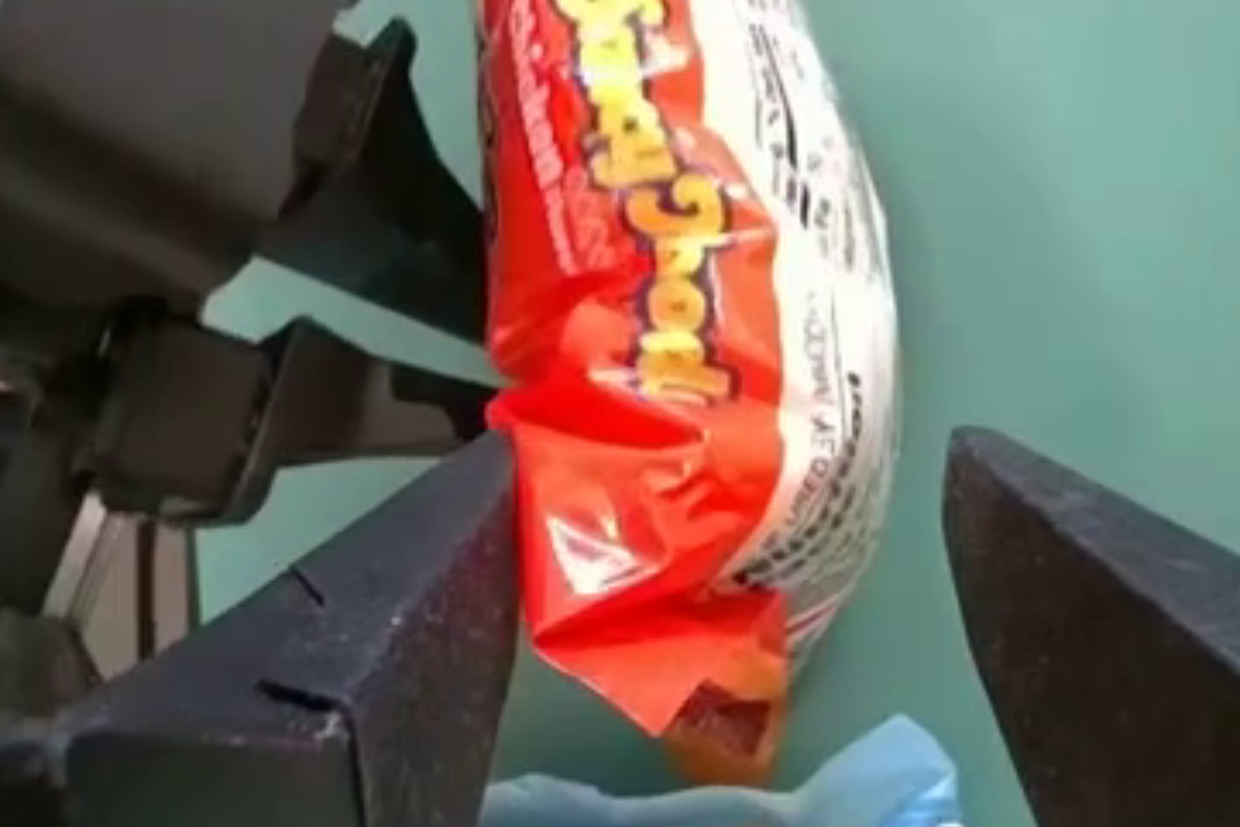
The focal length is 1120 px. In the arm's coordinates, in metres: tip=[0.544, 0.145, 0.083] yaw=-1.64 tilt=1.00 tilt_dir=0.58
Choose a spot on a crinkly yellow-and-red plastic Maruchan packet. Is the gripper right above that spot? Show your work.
Crinkly yellow-and-red plastic Maruchan packet: pixel (688, 276)
Going straight down, the gripper lands at: (768, 497)
Error right in the picture ~ -0.002 m
Error up in the picture ~ 0.021 m
Picture right, in the arm's axes = (cos(yaw), sin(yaw)) = (cos(-1.64), sin(-1.64)) = (-0.069, -0.998)
Picture up, in the arm's axes = (-sin(yaw), cos(yaw)) = (0.998, -0.069)
Move = error right * picture right + error up * picture up = -0.002 * (-0.069, -0.998) + 0.021 * (0.998, -0.069) = (0.021, 0.001) m
Target = tip + move = (0.544, 0.145) + (0.021, 0.001) = (0.565, 0.146) m
Distance to move = sqrt(0.021**2 + 0.001**2) = 0.021 m
Lined up (within 0.02 m)? 0.021 >= 0.02, so no
